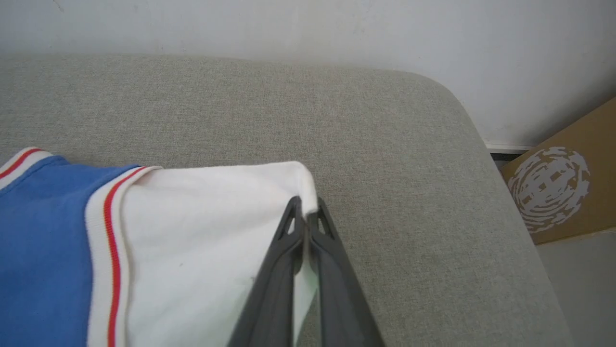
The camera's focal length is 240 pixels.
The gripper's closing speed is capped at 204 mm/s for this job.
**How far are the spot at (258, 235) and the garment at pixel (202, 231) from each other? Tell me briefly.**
~0.034m

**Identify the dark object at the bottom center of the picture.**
Gripper fingers

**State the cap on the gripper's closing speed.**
204 mm/s

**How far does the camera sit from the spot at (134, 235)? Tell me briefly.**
It's about 0.142m away.

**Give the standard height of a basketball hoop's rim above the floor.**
10 feet (about 3.05 m)

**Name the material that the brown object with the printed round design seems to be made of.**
Cardboard

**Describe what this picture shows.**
A dark two-fingered gripper is at the edge of a white and blue cloth item with red stripes, which lies on a gray fabric surface near a pale wall, with a brown box off to the side.

